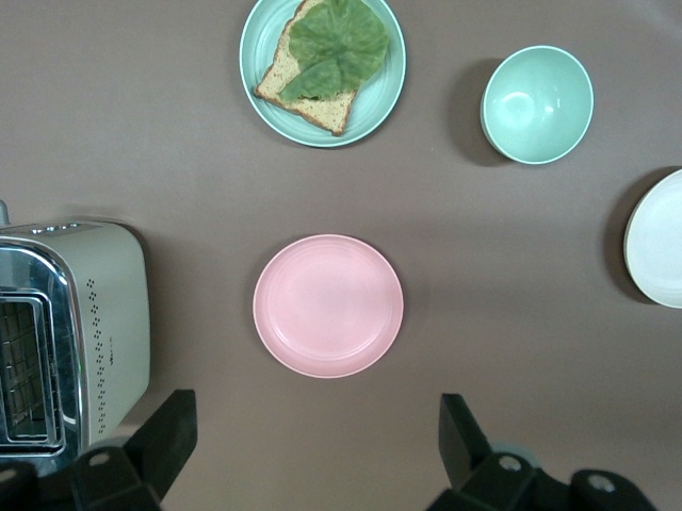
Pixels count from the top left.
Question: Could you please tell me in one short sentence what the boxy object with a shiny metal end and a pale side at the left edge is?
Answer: It is a toaster.

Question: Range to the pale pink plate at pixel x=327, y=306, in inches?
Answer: around 22.3 inches

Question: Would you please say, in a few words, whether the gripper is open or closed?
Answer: The gripper is open.

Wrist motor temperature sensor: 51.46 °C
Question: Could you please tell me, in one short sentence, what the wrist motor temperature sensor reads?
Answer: The wrist motor temperature sensor reads 51.46 °C.

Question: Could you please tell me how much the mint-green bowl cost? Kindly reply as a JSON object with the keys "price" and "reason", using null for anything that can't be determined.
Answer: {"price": null, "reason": "The photo does not show what the bowl cost."}

